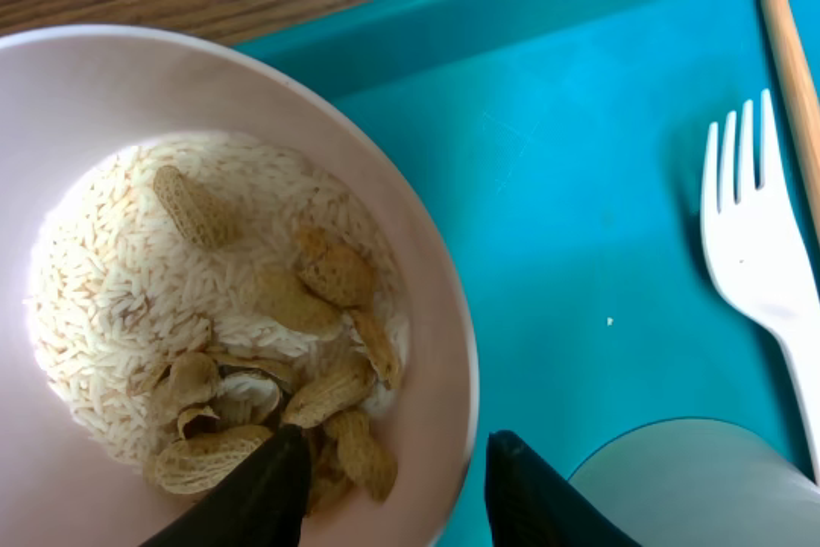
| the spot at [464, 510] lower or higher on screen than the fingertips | lower |
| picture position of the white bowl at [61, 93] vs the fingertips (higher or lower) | higher |
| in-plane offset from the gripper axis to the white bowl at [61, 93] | left 5.8 cm; up 6.3 cm |
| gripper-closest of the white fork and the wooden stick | the white fork |
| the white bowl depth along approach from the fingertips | 1.9 cm |
